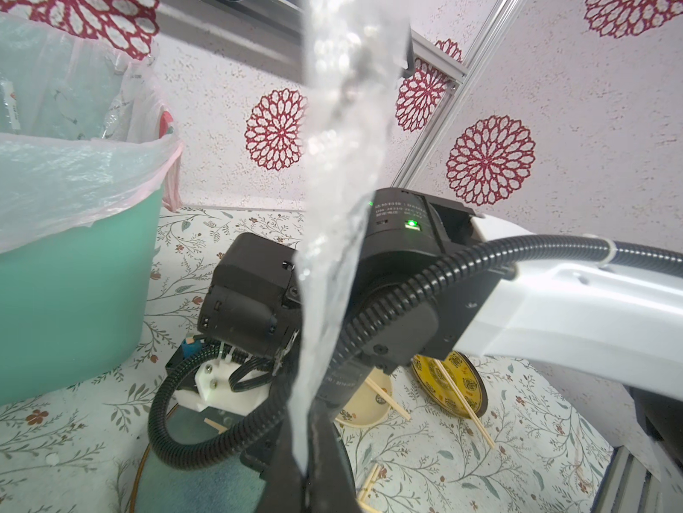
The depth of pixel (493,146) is 80.1 cm.
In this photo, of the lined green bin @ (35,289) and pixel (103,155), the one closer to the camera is pixel (103,155).
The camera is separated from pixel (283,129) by 62.0 cm.
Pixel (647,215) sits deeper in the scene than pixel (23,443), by 37.9 cm.
